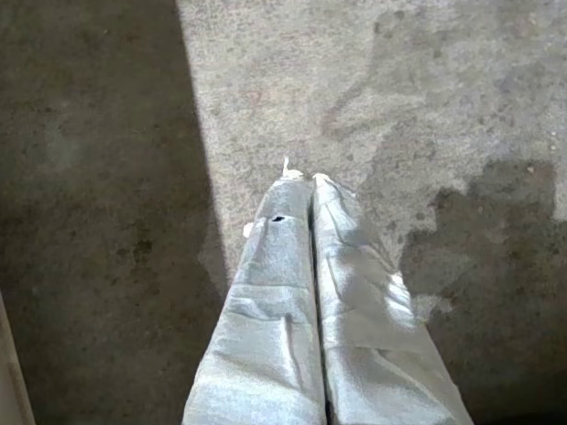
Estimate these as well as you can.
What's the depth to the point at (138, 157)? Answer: 48.8 cm
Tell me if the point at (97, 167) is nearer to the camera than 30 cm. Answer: no
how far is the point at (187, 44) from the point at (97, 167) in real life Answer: 12.5 cm
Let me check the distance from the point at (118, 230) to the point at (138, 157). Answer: 6.6 cm
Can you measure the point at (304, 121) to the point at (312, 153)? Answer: 2.7 cm
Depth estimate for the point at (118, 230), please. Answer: 49.9 cm
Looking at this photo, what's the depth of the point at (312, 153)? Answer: 49.1 cm
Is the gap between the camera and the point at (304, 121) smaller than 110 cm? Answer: yes
